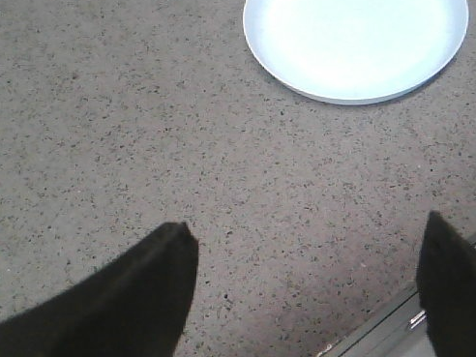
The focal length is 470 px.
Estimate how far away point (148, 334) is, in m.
0.093
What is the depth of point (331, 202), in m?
0.330
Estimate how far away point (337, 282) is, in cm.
30.3
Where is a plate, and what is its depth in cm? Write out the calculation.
Location: (352, 21)
Endpoints: (243, 21), (467, 21)
Span in the image = 467 - 243 = 224 px
Real span ~ 18.3 cm
Depth = focal length * real span / span in the image = 470 * 18.3 / 224 = 38.4 cm
